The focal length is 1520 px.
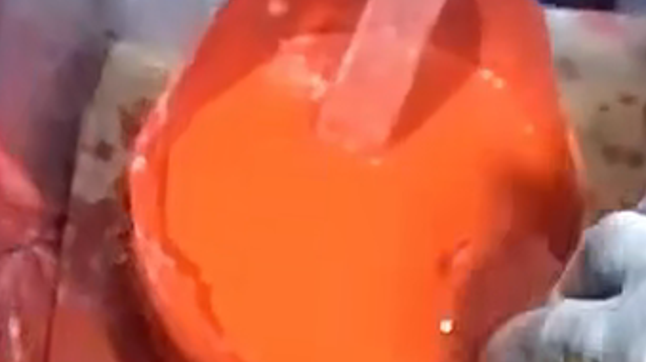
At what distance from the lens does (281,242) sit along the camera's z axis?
0.556 meters

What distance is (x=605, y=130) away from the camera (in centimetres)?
67.0

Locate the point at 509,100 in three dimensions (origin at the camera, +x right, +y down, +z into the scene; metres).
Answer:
(0.070, -0.030, 0.568)

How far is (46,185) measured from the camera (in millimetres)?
645

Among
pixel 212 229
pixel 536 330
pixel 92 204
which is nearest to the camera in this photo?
pixel 536 330

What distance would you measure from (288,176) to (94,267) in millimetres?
107

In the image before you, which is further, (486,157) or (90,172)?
(90,172)

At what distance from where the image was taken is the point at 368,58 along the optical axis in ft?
1.793

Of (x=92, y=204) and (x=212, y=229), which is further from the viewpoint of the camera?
(x=92, y=204)

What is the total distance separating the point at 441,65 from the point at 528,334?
162 millimetres

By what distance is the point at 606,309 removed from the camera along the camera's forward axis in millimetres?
414

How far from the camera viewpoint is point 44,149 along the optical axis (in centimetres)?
65.1

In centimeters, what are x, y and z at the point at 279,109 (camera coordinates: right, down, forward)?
(-1.6, -2.6, 55.0)

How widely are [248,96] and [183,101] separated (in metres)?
0.023

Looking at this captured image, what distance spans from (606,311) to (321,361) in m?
0.173

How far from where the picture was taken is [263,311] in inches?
21.97

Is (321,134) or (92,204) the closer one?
(321,134)

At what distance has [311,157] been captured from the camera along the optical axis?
55.4 centimetres

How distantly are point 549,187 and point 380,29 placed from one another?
8.7 centimetres

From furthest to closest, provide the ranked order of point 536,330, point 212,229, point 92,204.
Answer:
1. point 92,204
2. point 212,229
3. point 536,330

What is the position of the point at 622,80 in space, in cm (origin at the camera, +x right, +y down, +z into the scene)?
(13.8, -4.6, 69.3)

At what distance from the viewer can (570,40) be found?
0.707 meters

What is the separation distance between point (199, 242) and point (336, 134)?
0.063 meters
